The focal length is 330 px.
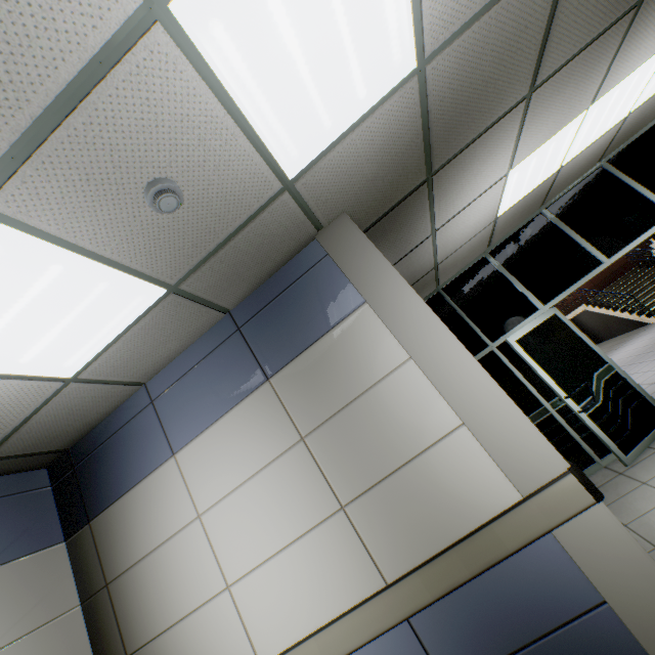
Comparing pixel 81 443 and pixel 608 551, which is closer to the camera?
pixel 608 551

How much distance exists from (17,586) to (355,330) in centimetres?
307

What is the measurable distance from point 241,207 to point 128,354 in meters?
1.40

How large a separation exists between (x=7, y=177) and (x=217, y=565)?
8.21ft

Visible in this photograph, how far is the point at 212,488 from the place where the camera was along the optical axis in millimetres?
2424

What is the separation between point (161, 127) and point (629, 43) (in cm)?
407

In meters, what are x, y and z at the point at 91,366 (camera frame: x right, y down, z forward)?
(-1.65, 0.28, 2.29)

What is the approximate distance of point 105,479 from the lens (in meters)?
2.77

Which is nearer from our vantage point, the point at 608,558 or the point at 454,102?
the point at 608,558

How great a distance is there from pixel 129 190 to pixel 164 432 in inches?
76.1

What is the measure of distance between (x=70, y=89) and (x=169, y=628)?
3185mm

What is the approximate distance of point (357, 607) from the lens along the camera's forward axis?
1899 millimetres

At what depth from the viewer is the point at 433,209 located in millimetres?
3305

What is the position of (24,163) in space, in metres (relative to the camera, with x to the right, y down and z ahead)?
(-1.14, -0.62, 1.23)

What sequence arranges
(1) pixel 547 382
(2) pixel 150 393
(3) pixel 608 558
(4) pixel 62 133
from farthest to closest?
(1) pixel 547 382 > (2) pixel 150 393 > (3) pixel 608 558 > (4) pixel 62 133

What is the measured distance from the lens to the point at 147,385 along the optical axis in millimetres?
2832

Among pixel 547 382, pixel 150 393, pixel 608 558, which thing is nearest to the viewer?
pixel 608 558

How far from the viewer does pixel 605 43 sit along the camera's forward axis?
2695mm

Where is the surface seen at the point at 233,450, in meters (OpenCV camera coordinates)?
(-0.69, 0.91, 2.43)

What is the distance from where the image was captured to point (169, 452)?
2615 millimetres

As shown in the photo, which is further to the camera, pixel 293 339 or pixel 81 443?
pixel 81 443

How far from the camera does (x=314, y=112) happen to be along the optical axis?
67.7 inches

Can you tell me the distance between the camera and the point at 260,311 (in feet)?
8.55
